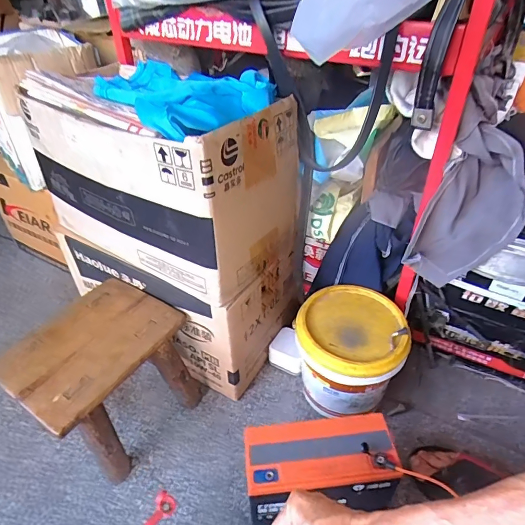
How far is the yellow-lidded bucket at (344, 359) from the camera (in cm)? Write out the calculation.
Edge pixels: (352, 285), (352, 415)
Real span ≈ 21.4 cm
Apparent span = 415 - 285 = 130 px
Focal length ≈ 400 px
Depth = focal length · real span / apparent span = 400 · 21.4 / 130 = 65.8 cm
